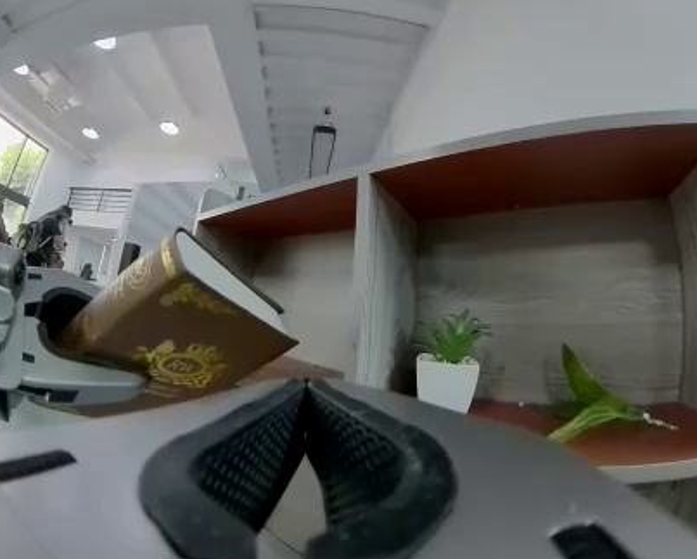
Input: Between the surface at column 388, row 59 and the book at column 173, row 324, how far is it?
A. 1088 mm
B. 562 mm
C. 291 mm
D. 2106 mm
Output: D
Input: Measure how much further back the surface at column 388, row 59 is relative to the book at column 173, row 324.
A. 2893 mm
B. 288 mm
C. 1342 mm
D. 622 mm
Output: C
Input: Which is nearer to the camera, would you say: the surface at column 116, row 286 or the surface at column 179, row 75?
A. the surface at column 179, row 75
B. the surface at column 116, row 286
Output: B
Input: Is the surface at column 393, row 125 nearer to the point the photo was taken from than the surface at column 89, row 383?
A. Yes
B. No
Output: B
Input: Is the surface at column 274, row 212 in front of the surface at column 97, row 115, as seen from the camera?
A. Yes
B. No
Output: A
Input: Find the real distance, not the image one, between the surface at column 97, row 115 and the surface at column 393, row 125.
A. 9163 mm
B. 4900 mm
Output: B
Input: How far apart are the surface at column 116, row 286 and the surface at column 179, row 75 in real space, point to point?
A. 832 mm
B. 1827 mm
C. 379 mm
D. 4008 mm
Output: D
